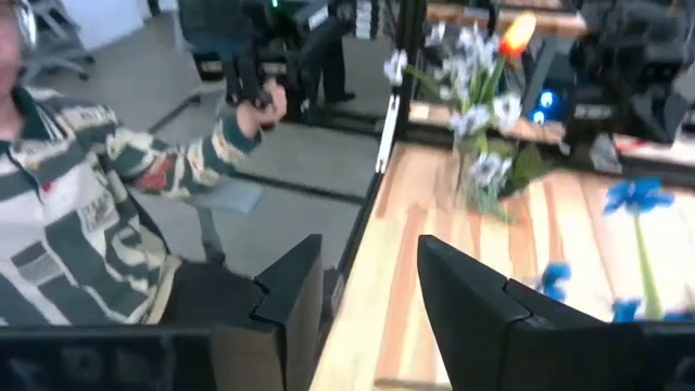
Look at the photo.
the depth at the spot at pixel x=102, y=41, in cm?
Depth: 340.8 centimetres.
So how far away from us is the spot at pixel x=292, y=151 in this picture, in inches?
89.6 inches or so.
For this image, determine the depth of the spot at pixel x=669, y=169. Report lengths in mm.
About 683 millimetres.
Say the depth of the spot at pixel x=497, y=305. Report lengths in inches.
Close to 2.5 inches.
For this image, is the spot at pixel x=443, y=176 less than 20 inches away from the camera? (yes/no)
no
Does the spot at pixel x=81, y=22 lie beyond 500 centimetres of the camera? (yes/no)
no
